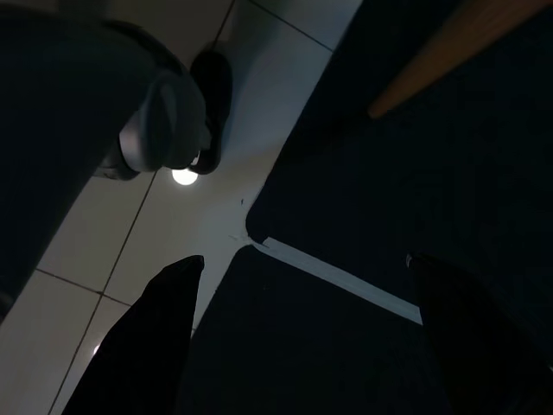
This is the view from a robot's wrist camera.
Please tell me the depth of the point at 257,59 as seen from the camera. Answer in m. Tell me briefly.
The distance between the lens and the point at 257,59 is 0.577 meters.
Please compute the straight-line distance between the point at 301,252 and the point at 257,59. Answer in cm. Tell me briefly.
The distance separating the point at 301,252 and the point at 257,59 is roughly 35.5 centimeters.
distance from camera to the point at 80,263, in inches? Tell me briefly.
The depth of the point at 80,263 is 25.1 inches.
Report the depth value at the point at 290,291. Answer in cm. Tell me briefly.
Relative to the camera, the point at 290,291 sits at a depth of 69.5 centimeters.
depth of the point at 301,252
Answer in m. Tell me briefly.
In this image, the depth of the point at 301,252 is roughly 0.674 meters.
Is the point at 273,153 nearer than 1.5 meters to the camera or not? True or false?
True.
